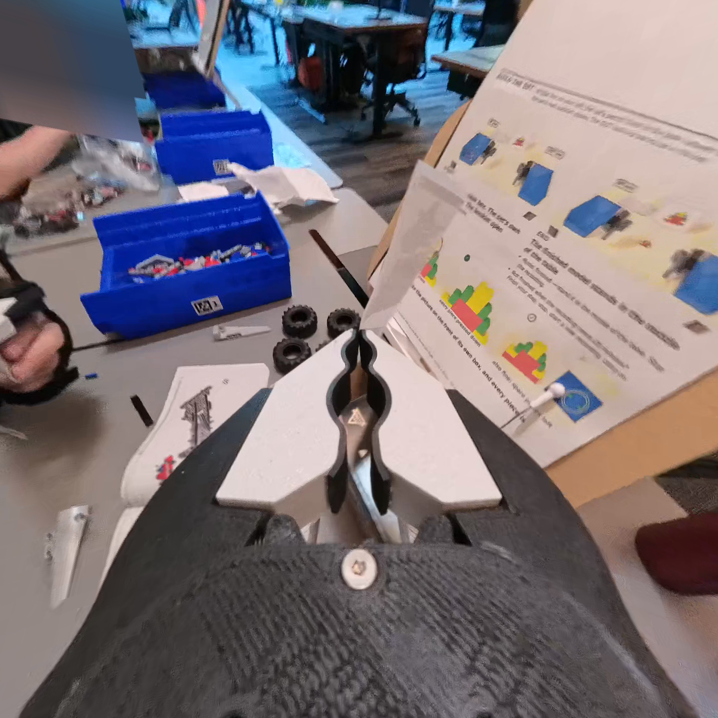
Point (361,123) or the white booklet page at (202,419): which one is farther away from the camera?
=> Point (361,123).
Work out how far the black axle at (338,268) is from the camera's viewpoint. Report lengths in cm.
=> Roughly 59.6 cm.
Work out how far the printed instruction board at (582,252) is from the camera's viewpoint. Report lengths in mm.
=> Roughly 215 mm.
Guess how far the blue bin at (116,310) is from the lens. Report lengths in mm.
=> Roughly 421 mm.
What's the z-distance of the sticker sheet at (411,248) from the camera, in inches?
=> Roughly 4.8 in.
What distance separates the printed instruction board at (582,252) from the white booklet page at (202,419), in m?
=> Roughly 0.433 m.
